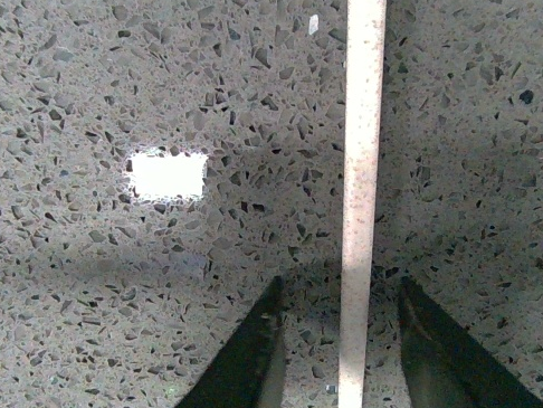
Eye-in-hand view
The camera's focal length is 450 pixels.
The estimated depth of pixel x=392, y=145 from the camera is 3.6 inches.
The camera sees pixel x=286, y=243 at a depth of 3.9 inches.
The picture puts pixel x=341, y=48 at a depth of 3.3 inches.
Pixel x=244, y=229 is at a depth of 3.9 inches.
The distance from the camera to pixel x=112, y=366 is 4.4 inches.
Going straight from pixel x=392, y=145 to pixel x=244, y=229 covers 1.4 inches.
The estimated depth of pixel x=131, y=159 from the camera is 3.7 inches.
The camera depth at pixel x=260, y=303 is 3.5 inches.
